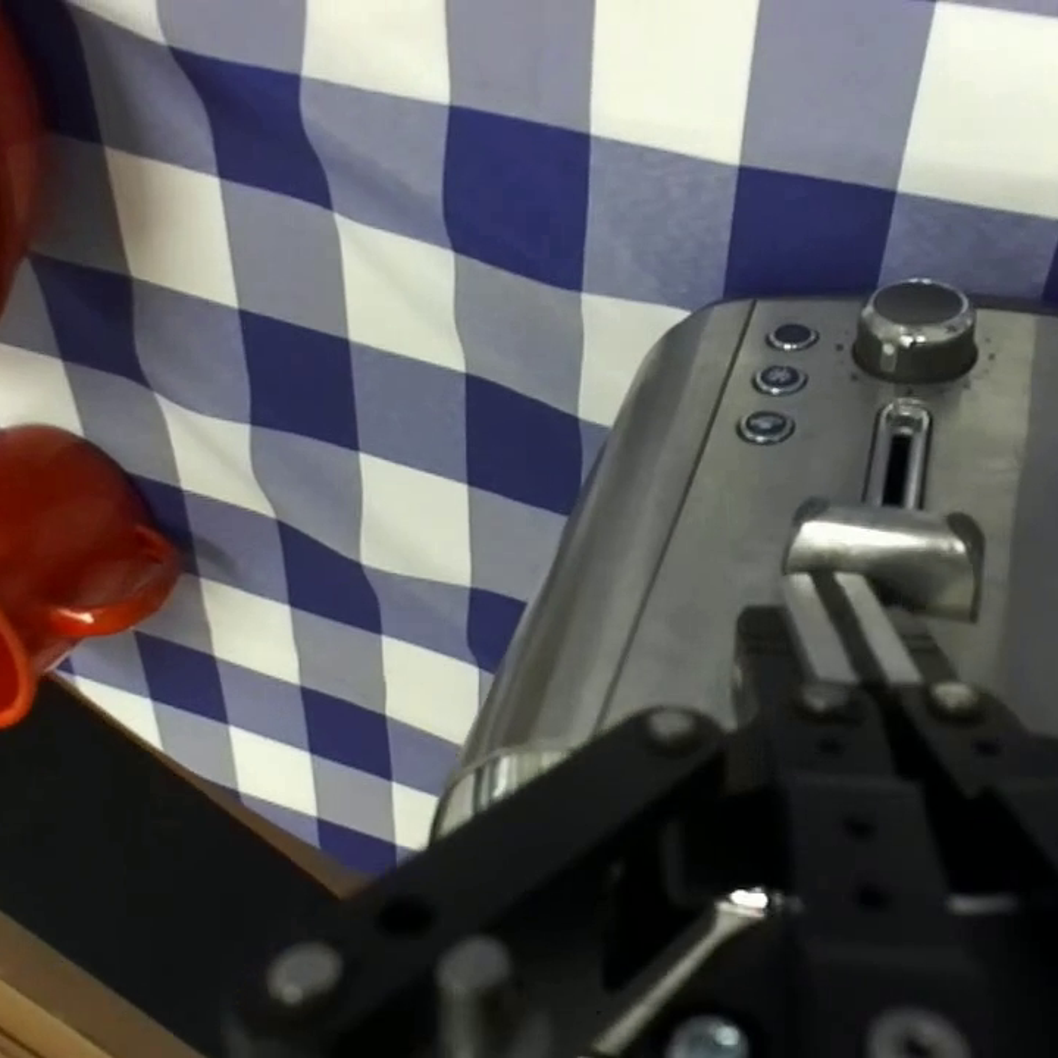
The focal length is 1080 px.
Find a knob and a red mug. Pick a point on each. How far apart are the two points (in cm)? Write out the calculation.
Knob: pixel (917, 347), depth ≈ 23.8 cm
Red mug: pixel (9, 563), depth ≈ 36.7 cm
Gap across the image ≈ 27.8 cm
Depth gap = 36.7 - 23.8 = 12.9 cm
Total distance = √(gap across the image² + depth gap²) = √(27.8² + 12.9²) = 30.6 cm
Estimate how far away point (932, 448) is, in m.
0.23
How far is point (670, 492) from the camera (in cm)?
22.5
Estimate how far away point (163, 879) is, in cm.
78.3
